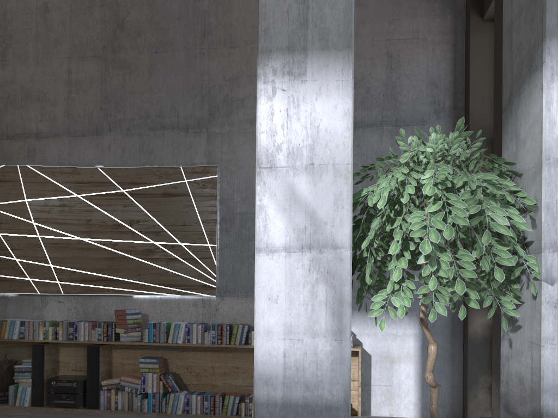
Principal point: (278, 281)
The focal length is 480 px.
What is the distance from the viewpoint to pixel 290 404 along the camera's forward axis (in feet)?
6.56

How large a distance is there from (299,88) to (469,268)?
3.31 feet

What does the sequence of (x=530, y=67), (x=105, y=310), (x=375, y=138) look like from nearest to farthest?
(x=530, y=67), (x=375, y=138), (x=105, y=310)

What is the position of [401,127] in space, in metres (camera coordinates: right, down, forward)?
(1.36, -1.70, 5.28)

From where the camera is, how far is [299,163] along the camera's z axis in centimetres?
200

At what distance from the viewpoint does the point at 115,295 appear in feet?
18.7

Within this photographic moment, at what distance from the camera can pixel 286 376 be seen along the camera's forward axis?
2.00m

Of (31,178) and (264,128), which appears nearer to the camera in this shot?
(264,128)

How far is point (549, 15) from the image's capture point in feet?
6.15

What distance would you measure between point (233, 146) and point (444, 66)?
2490 mm

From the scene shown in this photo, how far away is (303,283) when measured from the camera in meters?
2.00

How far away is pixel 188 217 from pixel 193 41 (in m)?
2.07

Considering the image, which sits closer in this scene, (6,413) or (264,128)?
(264,128)

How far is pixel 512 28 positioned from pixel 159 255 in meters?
4.27

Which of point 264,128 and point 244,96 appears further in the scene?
point 244,96

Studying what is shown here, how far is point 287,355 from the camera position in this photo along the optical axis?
200cm

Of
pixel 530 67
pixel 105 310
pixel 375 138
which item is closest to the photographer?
pixel 530 67

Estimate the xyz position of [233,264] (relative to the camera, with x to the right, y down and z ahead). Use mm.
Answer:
(-525, -193, 5515)

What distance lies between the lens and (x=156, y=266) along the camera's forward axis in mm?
5574

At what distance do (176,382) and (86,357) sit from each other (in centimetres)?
124

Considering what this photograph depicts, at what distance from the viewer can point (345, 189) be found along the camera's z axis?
198 centimetres

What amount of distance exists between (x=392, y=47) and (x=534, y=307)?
4.31 metres

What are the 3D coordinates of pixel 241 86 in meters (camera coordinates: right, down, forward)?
(-0.43, -2.24, 5.52)
